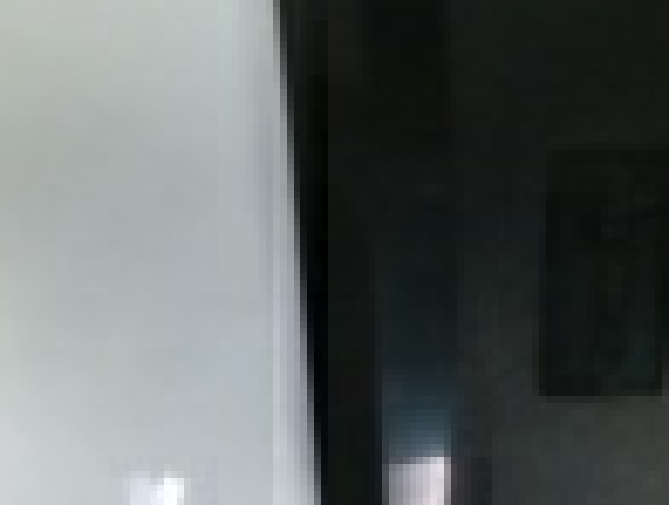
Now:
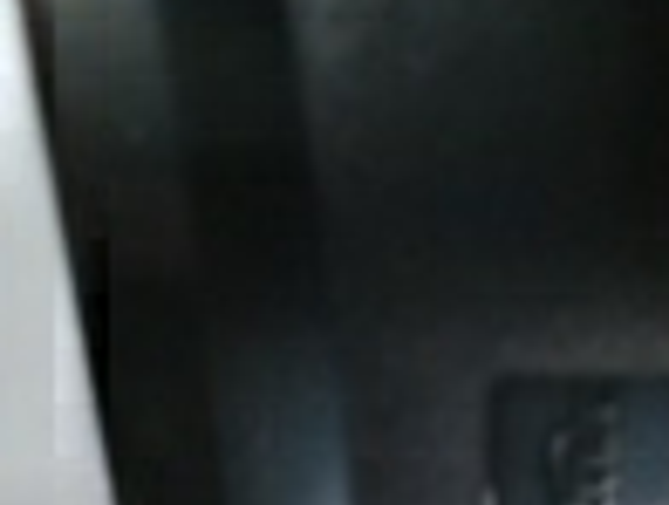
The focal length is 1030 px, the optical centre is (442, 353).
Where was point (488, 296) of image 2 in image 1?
[551, 91]
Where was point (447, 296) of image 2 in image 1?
[524, 91]
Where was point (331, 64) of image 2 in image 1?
out of view
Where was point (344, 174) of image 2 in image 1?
[463, 5]
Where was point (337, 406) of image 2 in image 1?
[449, 170]
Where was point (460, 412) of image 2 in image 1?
[530, 175]
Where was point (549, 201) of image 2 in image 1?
[593, 23]
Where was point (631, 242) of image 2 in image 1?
[645, 52]
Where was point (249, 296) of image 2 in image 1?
[396, 91]
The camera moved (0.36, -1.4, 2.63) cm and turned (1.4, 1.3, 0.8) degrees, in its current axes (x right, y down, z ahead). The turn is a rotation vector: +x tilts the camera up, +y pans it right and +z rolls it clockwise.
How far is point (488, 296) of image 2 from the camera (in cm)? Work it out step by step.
Same point in image 1: (551, 91)
Lens distortion: small
Without the rotation = (551, 91) rotated by (-1.4, -1.3, -0.8) degrees = (523, 117)
Parallax in y = 117 - 296 = -179 px
Pixels from centre = 117 - 353 = -236 px
Depth = (focal length * move down - pixels from centre * move ahead) / parallax = (1030 * (-1.4) - (-236) * 2.63) / (-179) = (-1442 - (-620.68)) / (-179) = -821.32 / (-179) = 4.6 cm
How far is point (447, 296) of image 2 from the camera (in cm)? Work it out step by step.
Same point in image 1: (524, 91)
Lens distortion: small
Without the rotation = (524, 91) rotated by (-1.4, -1.3, -0.8) degrees = (497, 117)
Parallax in y = 117 - 296 = -179 px
Pixels from centre = 117 - 353 = -236 px
Depth = (focal length * move down - pixels from centre * move ahead) / parallax = (1030 * (-1.4) - (-236) * 2.63) / (-179) = (-1442 - (-620.68)) / (-179) = -821.32 / (-179) = 4.6 cm
